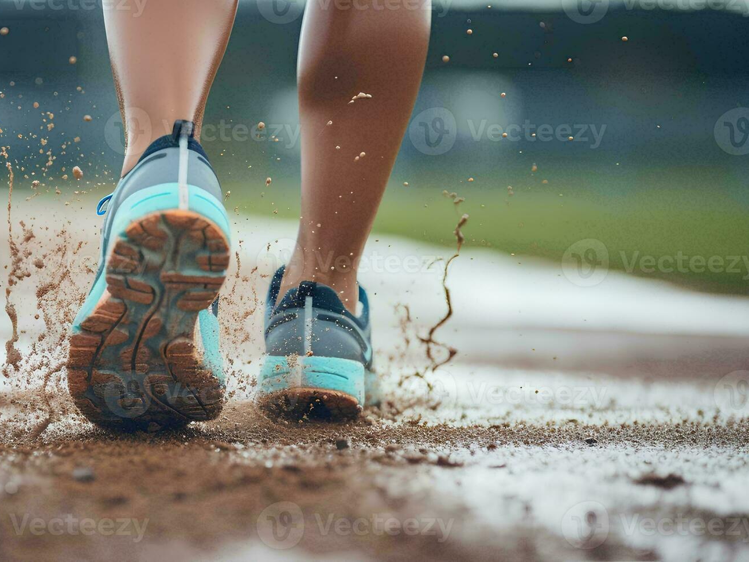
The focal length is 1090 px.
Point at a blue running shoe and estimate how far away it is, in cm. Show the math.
Pixel: (154, 296)
Opposite edges: (136, 425), (181, 121)
Apparent size = √((181 − 136)² + (425 − 121)²) = 307 px
Actual size ≈ 20.5 cm
Depth = focal length × actual size ÷ apparent size = 1090 × 20.5 ÷ 307 = 72.8 cm
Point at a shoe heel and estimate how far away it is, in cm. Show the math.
Pixel: (312, 387)
Opposite edges: (258, 385), (365, 389)
Apparent size = √((365 − 258)² + (389 − 385)²) = 107 px
Actual size ≈ 8.3 cm
Depth = focal length × actual size ÷ apparent size = 1090 × 8.3 ÷ 107 = 84.6 cm
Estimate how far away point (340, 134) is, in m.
0.905
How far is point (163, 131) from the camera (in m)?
0.767
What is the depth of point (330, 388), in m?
0.842
